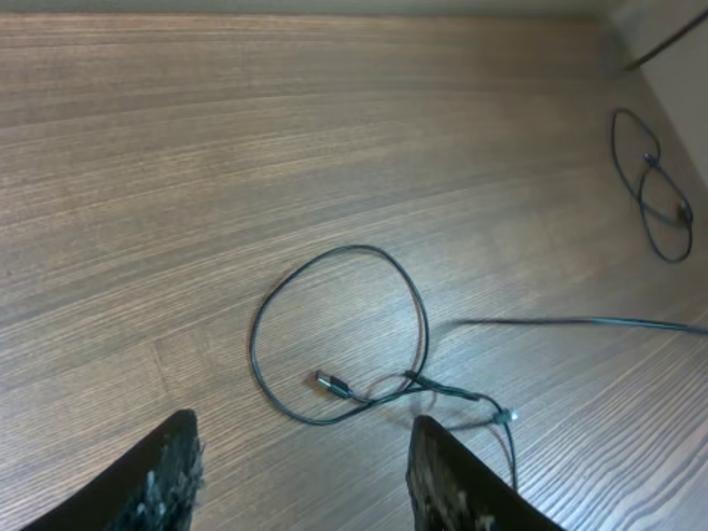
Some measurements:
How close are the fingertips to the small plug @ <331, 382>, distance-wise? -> 299 mm away.
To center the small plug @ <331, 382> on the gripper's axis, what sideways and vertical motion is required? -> Shift 17 mm to the right and 183 mm down.
